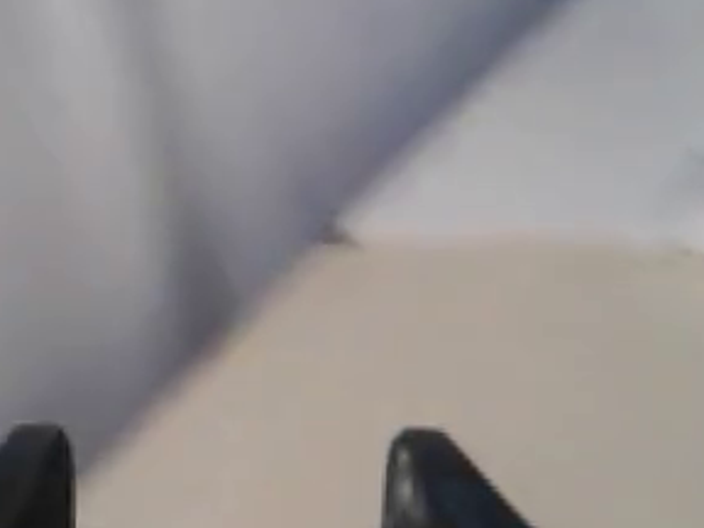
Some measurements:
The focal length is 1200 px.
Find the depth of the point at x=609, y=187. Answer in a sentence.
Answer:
I'd estimate 1.139 meters.
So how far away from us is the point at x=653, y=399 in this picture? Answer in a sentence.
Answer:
I'd say 0.827 meters.
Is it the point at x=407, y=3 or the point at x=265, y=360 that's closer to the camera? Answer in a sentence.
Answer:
Pretty sure it's the point at x=265, y=360.
